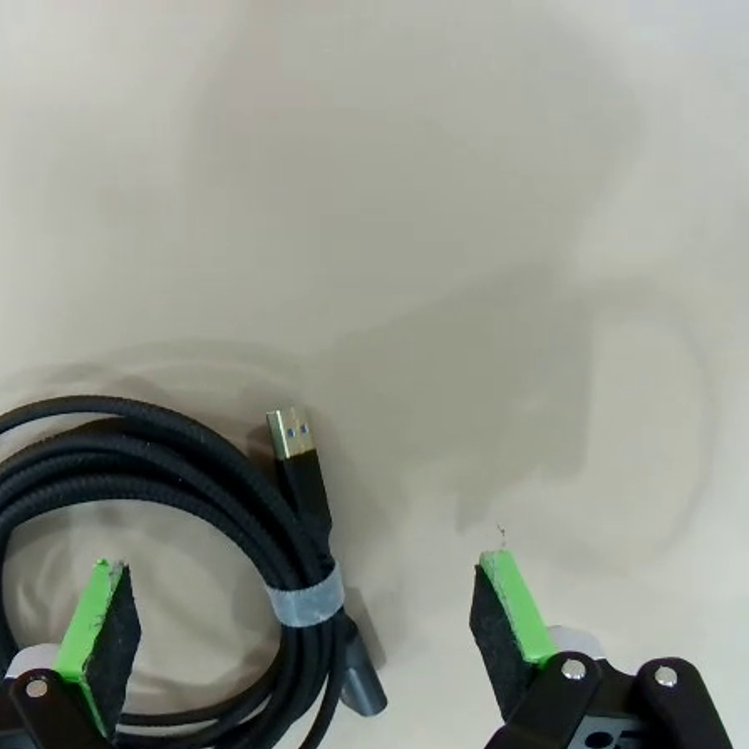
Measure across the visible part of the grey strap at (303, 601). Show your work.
Physical size ≈ 1.9 cm
Endpoints: (273, 610), (342, 590)
Apparent size = sqrt((342 - 273)^2 + (610 - 590)^2) = 72 px
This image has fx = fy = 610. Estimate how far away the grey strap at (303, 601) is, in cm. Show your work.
Depth = focal length * physical size / apparent size = 610 * 1.9 / 72 = 16.1 cm
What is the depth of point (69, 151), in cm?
14.4
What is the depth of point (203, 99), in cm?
14.3
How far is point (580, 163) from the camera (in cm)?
15.1
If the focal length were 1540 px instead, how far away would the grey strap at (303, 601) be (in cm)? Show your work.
Depth = focal length * physical size / apparent size = 1540 * 1.9 / 72 = 40.6 cm
